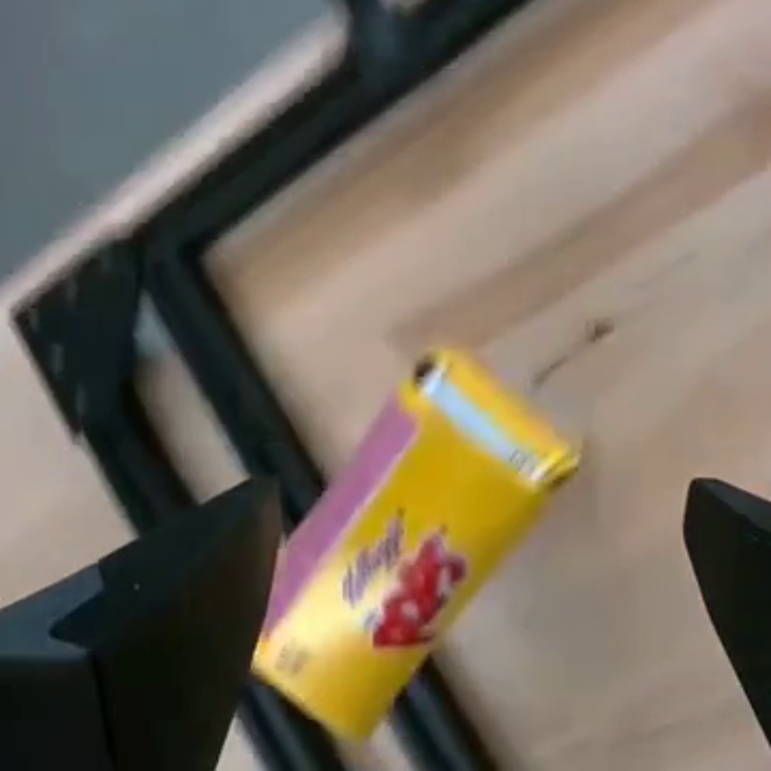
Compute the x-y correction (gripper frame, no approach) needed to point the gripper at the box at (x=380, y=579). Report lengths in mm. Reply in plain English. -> Move 20 mm to the left and 24 mm down.
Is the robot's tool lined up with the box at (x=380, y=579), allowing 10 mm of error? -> No.
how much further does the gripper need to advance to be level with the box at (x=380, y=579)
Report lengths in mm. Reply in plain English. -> It's 17 mm.
